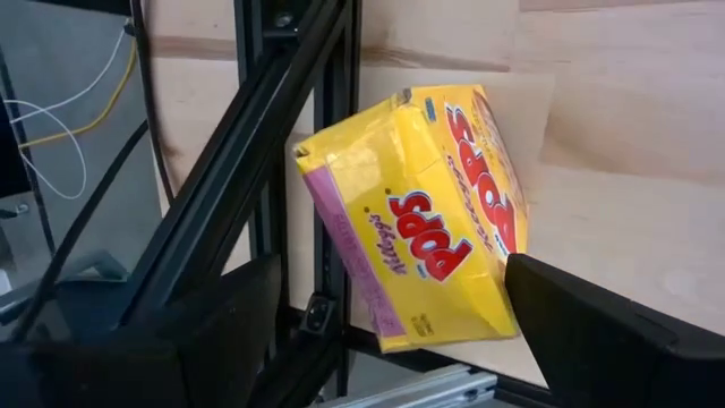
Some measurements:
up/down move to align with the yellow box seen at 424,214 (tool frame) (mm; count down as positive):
-18
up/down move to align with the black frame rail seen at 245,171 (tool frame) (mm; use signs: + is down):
-20
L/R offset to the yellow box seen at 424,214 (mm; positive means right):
6
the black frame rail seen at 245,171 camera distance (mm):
140
